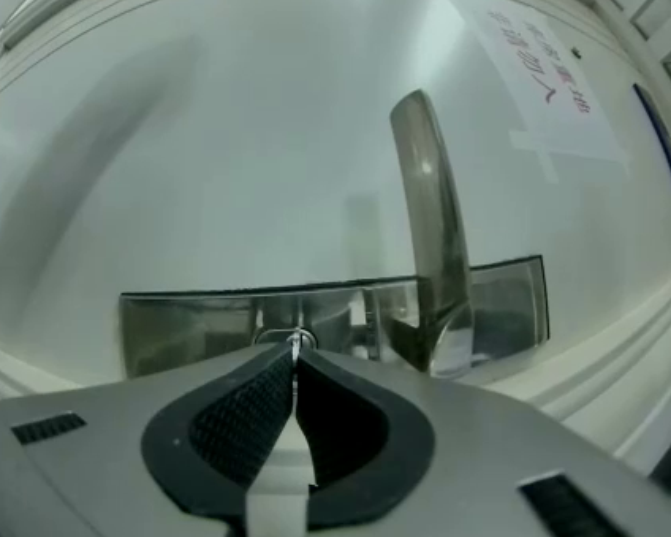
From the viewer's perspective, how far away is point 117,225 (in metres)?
0.145

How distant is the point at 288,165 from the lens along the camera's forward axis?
161 mm

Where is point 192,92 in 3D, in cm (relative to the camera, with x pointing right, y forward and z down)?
(-12.8, 15.5, -15.7)

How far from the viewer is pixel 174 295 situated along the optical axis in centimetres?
14.6

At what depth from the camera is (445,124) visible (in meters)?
0.175

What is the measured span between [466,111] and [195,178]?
9.54 inches

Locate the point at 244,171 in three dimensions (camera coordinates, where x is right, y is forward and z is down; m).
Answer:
(-0.067, 0.157, -0.070)

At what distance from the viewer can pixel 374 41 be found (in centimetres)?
17.4

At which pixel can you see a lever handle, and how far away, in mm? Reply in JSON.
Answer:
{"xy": [428, 209], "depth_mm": 101}

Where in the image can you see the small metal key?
[298,339]

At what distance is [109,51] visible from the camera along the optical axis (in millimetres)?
145

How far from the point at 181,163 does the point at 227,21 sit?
19.2 centimetres

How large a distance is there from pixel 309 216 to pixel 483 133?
0.174m

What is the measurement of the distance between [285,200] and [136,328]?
14.6 cm

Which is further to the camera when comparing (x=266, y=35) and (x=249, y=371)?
(x=266, y=35)

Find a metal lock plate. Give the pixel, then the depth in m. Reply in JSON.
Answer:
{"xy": [197, 327], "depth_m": 0.143}

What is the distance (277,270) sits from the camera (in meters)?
0.156

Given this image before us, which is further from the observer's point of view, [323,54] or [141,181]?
[323,54]

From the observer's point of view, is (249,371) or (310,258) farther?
(310,258)

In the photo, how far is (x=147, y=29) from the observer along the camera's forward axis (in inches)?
5.96
